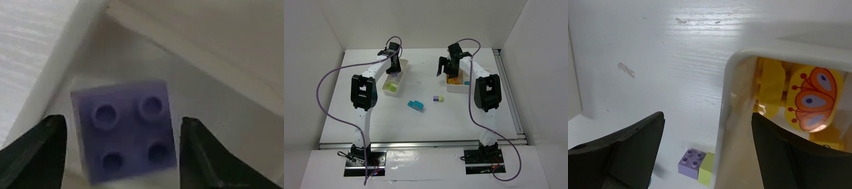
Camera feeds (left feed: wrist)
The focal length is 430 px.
[request] Is the purple brick located at [124, 130]'s width under 2 cm? Answer yes or no.
[reply] no
[request] camera to the purple brick located at [124, 130] distance pls
Reply in plain English.
[reply] Close to 14.9 cm.
